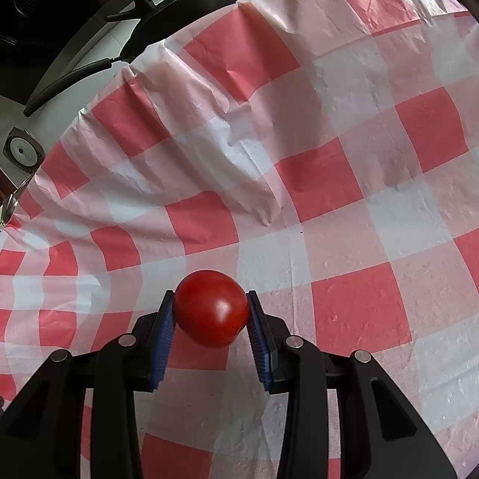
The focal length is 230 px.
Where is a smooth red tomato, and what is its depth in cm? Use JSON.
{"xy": [210, 302], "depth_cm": 9.6}
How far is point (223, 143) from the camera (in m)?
0.145
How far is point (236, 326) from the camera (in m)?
0.097
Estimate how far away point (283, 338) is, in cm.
7.6
